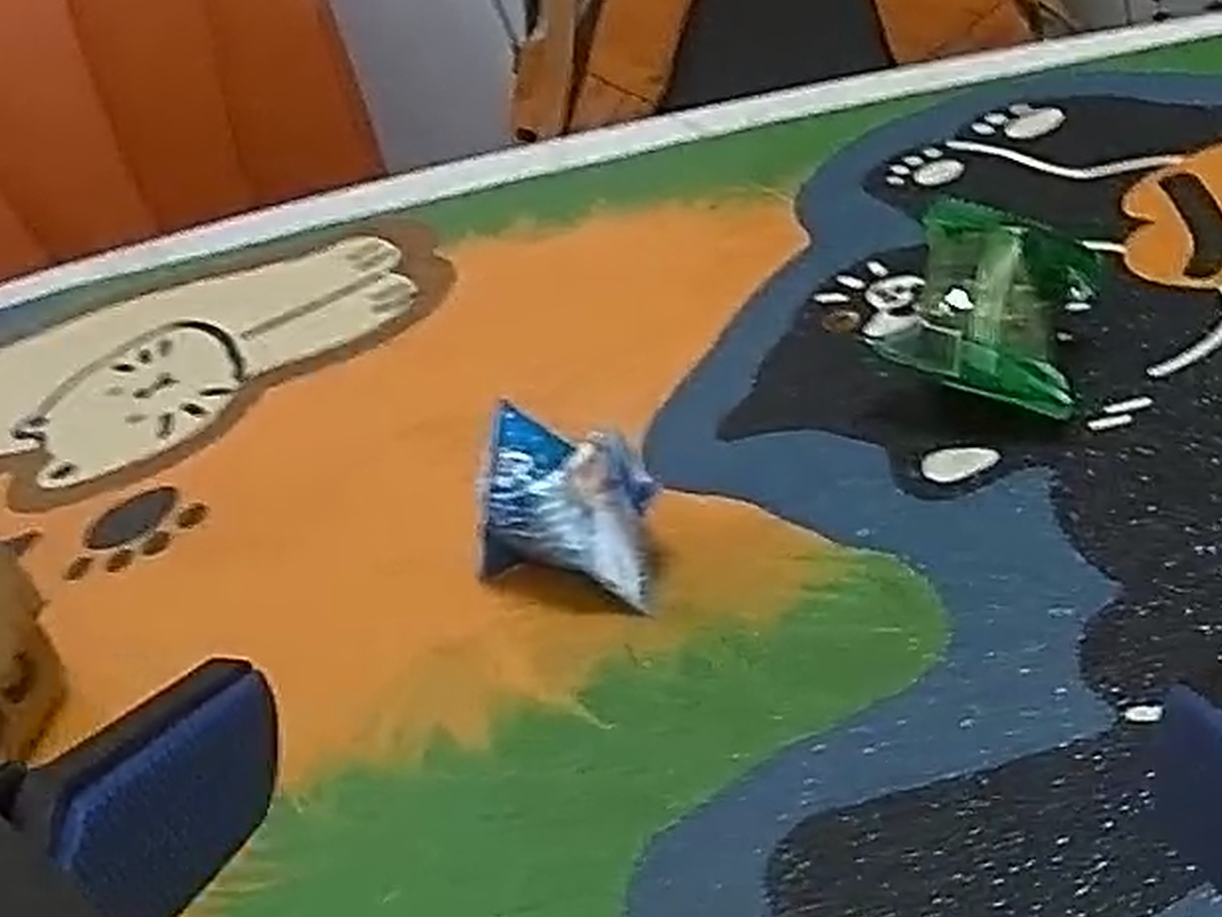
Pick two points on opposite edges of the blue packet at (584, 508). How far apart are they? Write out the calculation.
Actual size ≈ 3.9 cm
Endpoints: (481, 486), (644, 522)
Size in pixels = sqrt((644 - 481)^2 + (522 - 486)^2) = 167 px
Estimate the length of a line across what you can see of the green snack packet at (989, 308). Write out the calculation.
Actual size ≈ 4.4 cm
Endpoints: (962, 391), (1019, 220)
Size in pixels = sqrt((1019 - 962)^2 + (391 - 220)^2) = 180 px
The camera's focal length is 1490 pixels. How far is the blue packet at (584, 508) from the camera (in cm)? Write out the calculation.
Distance = focal length * actual size / size in pixels = 1490 * 3.9 / 167 = 34.8 cm
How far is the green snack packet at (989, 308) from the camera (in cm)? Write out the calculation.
Distance = focal length * actual size / size in pixels = 1490 * 4.4 / 180 = 36.4 cm
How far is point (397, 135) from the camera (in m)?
1.330
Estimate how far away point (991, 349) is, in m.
0.342
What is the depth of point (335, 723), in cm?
33.6
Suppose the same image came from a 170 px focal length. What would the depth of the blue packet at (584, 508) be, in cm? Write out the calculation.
Distance = focal length * actual size / size in pixels = 170 * 3.9 / 167 = 4.0 cm
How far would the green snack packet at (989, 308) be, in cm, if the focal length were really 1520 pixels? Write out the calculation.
Distance = focal length * actual size / size in pixels = 1520 * 4.4 / 180 = 37.2 cm
